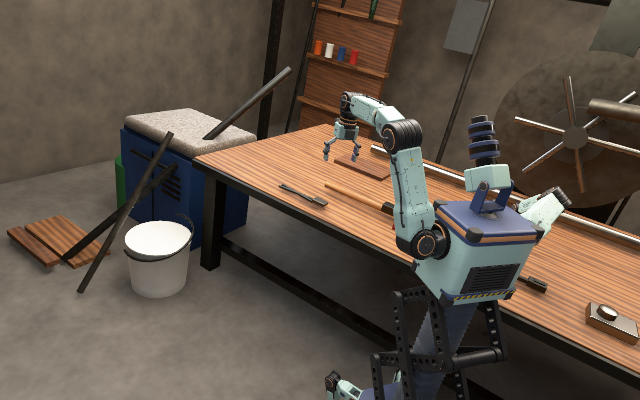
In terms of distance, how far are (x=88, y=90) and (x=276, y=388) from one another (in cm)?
312.3

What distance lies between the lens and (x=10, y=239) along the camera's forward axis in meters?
2.693

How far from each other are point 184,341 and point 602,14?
5068 mm

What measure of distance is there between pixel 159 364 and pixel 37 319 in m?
0.749

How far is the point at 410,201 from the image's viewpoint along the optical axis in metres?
1.161

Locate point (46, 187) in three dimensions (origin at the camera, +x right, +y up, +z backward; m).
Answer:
(-2.332, 0.107, -3.356)

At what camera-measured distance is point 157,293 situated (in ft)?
8.005

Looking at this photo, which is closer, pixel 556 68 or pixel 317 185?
pixel 317 185

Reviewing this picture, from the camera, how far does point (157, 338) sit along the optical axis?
7.195ft

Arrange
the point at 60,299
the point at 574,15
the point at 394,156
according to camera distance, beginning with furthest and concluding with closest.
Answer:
the point at 574,15 > the point at 60,299 > the point at 394,156

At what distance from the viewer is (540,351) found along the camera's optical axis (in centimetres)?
267.3

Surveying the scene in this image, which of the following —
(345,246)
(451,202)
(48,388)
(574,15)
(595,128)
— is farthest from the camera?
(574,15)

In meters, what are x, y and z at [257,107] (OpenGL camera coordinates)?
(-0.898, 1.329, -5.654)

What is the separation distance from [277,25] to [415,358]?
162.06 inches

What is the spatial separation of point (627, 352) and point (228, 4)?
184.76 inches

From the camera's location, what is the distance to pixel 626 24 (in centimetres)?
269.1

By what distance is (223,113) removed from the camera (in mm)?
5127

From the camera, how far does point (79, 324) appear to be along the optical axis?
85.84 inches

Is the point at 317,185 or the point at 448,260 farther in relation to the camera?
the point at 317,185

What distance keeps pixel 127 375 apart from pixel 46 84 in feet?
8.557

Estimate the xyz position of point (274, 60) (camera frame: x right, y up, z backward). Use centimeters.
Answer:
(-54.6, 167.3, -471.9)

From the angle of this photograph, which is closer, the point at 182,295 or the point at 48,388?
the point at 48,388

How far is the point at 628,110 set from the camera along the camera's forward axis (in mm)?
2284
